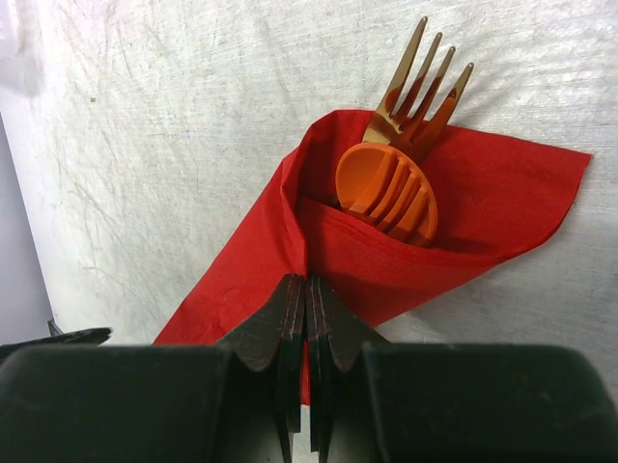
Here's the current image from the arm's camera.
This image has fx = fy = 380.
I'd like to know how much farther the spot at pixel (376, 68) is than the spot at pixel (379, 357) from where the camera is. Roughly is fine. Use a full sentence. Relative to the camera, the spot at pixel (376, 68) is deeper than the spot at pixel (379, 357) by 10 cm.
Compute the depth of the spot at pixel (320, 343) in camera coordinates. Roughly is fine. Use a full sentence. The spot at pixel (320, 343) sits 8 cm from the camera.
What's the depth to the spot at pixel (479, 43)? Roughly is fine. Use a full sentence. In this image, the depth of the spot at pixel (479, 43) is roughly 11 cm.
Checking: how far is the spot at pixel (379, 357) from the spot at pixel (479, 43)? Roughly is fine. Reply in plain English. Straight-line distance, the spot at pixel (379, 357) to the spot at pixel (479, 43): 11 cm.
